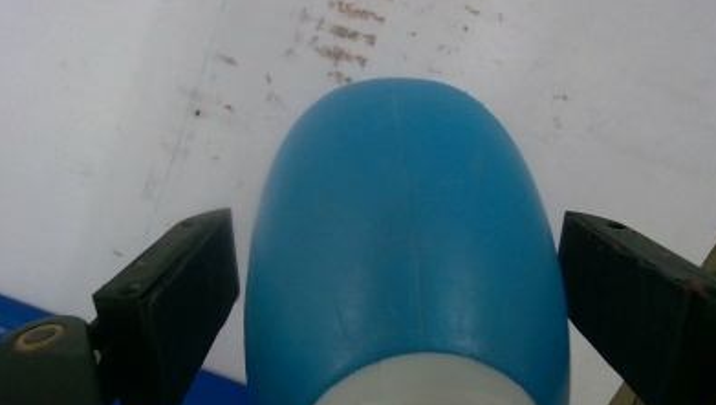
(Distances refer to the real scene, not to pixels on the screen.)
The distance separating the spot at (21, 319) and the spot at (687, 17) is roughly three hundred ninety millimetres.
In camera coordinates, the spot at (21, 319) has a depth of two hundred eighteen millimetres.
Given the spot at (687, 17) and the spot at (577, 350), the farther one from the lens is the spot at (577, 350).
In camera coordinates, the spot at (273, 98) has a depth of two hundred eight millimetres.
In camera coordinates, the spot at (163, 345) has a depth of sixty-eight millimetres.
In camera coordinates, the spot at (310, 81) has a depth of two hundred six millimetres.
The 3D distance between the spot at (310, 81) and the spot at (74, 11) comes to one hundred twenty-three millimetres.
